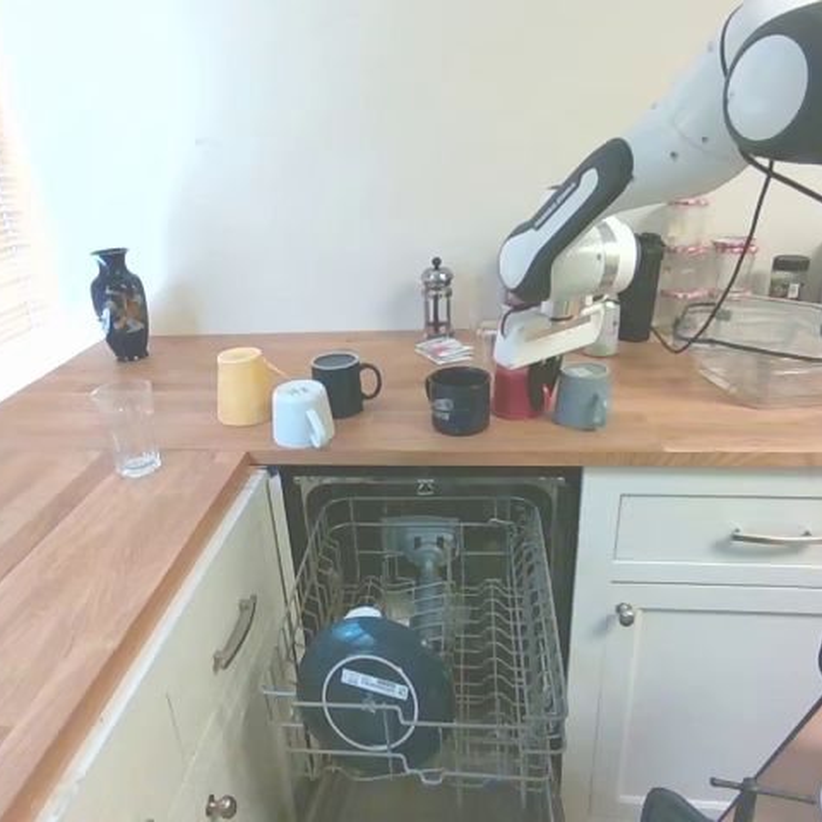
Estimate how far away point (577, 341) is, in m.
1.06
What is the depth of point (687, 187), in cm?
67.8
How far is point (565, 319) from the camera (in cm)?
99.9
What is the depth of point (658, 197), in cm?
69.8
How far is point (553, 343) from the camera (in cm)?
102.8
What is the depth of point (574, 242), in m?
0.78
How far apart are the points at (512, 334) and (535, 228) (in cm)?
19.5
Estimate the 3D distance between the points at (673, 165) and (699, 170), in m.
0.02
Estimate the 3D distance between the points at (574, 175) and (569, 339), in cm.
34.6
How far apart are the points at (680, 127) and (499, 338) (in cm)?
40.5
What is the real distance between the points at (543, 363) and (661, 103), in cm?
44.7
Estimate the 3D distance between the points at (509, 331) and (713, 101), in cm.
42.2
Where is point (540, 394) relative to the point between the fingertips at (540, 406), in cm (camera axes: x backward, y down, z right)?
2.9, -1.9, -0.8
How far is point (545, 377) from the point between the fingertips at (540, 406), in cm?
6.2
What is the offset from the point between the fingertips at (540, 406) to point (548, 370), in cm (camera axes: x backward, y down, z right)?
4.5, -5.6, 0.1
